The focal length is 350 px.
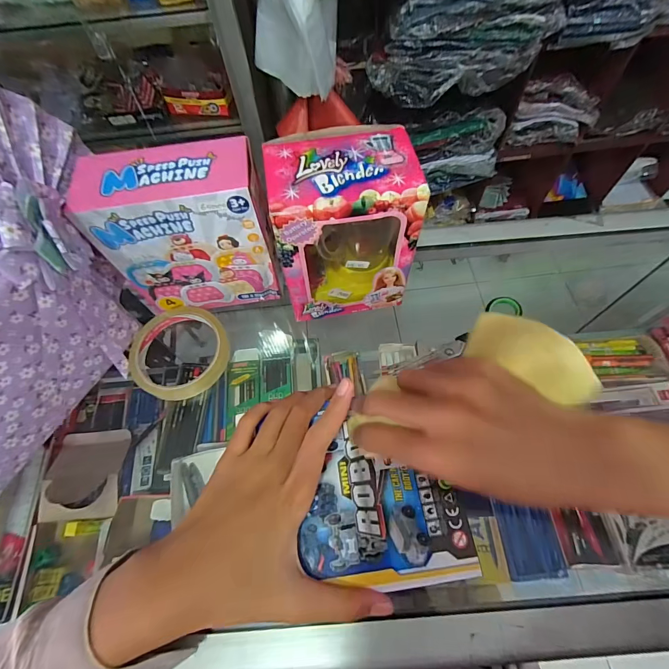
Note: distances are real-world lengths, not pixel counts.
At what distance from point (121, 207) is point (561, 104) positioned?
121.2 cm

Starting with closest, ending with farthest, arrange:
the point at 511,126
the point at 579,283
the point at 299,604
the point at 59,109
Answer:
the point at 299,604 → the point at 59,109 → the point at 511,126 → the point at 579,283

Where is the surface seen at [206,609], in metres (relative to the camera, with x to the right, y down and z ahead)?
(-0.067, 0.145, 0.185)

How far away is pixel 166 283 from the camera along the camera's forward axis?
322mm

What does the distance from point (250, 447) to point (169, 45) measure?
1.234m

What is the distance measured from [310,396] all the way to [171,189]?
179 millimetres

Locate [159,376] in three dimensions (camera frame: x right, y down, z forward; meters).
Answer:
(-0.272, 0.065, 0.546)

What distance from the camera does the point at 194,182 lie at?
0.820 ft

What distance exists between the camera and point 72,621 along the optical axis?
0.185 meters

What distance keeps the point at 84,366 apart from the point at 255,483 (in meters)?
0.201

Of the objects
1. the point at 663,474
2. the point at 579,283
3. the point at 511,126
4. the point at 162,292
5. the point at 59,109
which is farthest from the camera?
the point at 579,283

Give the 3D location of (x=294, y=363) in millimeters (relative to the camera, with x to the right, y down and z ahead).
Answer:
(-64, 46, 556)

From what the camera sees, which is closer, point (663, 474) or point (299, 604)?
point (663, 474)

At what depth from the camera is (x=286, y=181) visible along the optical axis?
24.2 cm

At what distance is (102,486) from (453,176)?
115.6cm

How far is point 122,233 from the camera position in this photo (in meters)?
0.265

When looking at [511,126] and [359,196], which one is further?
[511,126]

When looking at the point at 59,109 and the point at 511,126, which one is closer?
the point at 59,109

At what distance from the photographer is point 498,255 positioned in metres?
1.656

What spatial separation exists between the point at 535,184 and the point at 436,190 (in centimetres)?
46.9

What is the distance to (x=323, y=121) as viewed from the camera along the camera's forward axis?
2.909 feet

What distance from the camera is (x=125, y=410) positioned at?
0.522 m

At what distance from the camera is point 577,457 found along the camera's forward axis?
17.3 cm
